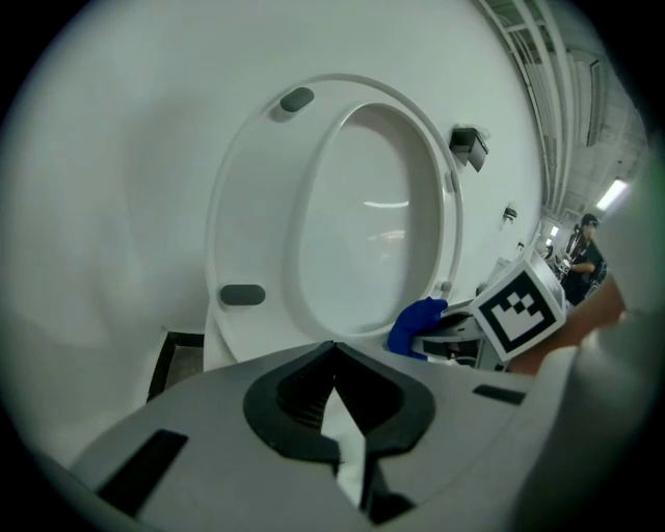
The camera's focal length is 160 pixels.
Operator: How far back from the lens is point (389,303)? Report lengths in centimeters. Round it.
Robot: 23 cm
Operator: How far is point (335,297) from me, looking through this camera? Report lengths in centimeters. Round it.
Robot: 19 cm
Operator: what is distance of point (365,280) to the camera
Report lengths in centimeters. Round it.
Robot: 21 cm
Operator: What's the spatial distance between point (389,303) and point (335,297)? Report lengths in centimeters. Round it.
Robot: 10 cm
